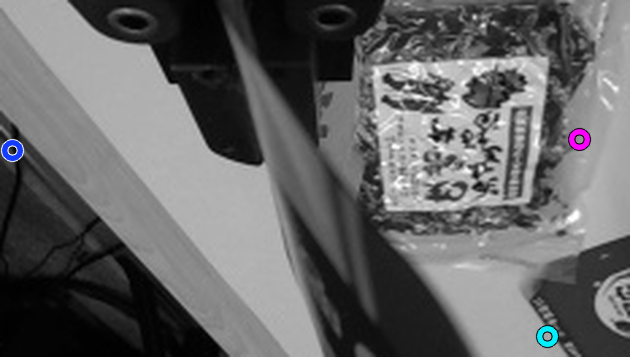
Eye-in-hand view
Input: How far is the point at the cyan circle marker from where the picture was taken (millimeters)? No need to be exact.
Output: 521 millimetres
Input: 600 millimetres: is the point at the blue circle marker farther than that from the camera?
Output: Yes
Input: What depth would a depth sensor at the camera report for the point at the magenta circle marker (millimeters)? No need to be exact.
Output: 366 millimetres
